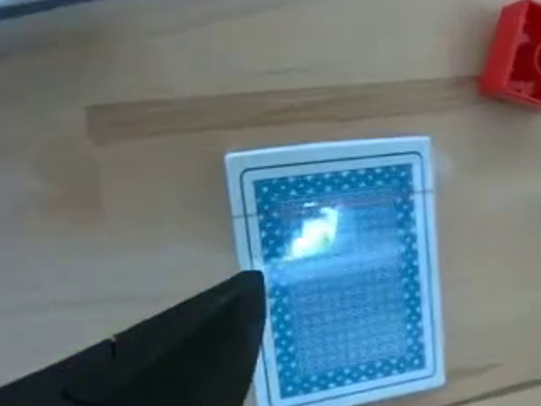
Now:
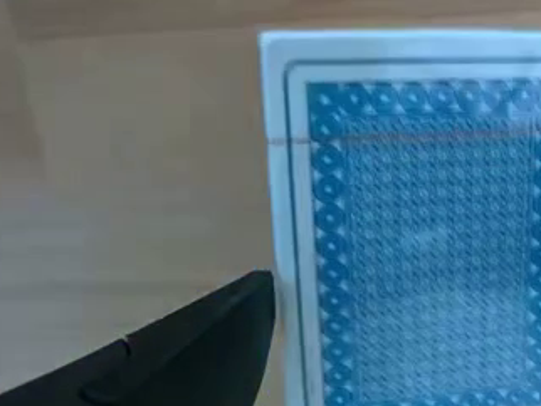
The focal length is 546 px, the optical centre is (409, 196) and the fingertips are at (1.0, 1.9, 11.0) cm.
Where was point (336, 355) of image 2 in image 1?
[283, 344]
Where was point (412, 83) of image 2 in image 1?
[318, 174]
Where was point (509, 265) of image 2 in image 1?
[389, 279]
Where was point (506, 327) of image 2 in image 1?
[391, 318]
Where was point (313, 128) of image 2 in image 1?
[259, 206]
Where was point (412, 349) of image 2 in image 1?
[332, 337]
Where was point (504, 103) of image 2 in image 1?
[375, 181]
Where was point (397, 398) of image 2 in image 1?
[325, 369]
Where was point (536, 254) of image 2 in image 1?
[405, 271]
